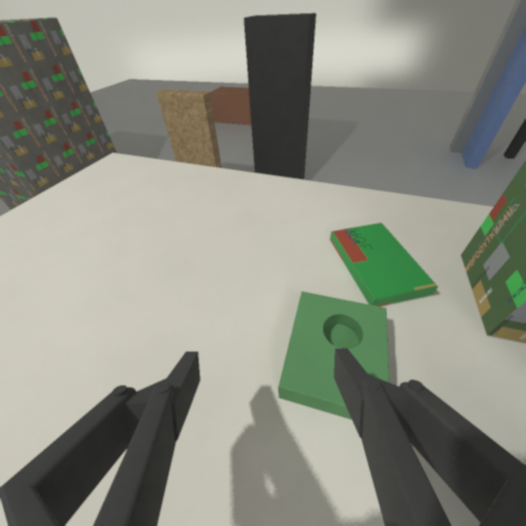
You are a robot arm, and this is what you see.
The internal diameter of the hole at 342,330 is 2.5 centimeters.
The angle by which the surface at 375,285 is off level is 0°.
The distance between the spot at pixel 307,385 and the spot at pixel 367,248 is 13.8 centimeters.
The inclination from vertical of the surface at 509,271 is 0°.
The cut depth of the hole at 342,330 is 1.3 centimeters.
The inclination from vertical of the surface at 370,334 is 90°.
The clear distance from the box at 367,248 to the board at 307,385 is 1.1 centimeters.
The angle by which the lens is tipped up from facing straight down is 44°.
